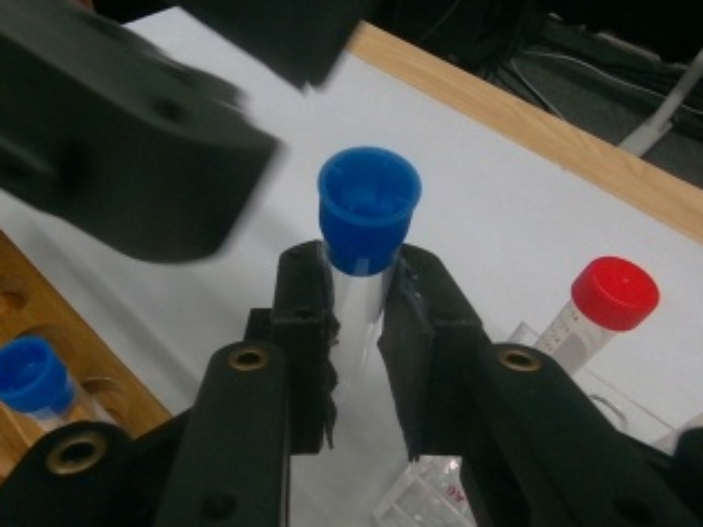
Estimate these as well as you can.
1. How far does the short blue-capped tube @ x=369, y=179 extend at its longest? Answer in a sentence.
The maximum extent of the short blue-capped tube @ x=369, y=179 is roughly 0.7in.
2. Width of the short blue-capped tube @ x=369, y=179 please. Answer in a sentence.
The real width of the short blue-capped tube @ x=369, y=179 is roughly 0.5in.
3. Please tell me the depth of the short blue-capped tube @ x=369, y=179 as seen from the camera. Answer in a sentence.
Judging by eye, the short blue-capped tube @ x=369, y=179 is 2.7in from the camera.
